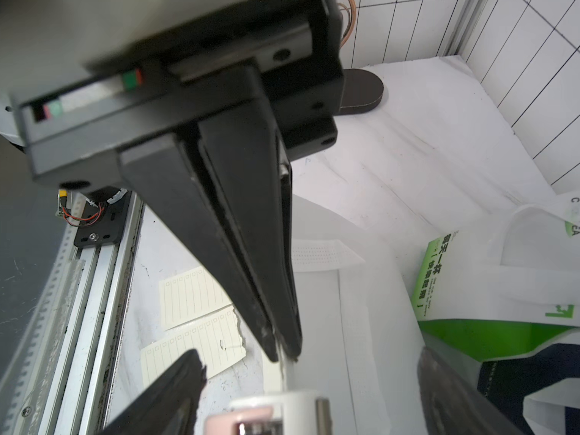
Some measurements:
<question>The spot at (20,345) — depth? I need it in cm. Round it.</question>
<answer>37 centimetres, roughly.</answer>
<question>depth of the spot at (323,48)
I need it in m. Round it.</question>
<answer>The camera is 0.09 metres from the spot at (323,48).</answer>
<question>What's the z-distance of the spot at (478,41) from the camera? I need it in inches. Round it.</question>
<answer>Around 21 inches.</answer>
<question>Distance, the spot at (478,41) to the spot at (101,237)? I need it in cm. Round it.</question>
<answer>Around 84 centimetres, point to point.</answer>
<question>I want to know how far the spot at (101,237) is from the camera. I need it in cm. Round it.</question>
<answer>It's roughly 43 centimetres from the lens.</answer>
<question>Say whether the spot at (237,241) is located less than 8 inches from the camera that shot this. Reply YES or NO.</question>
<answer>YES</answer>
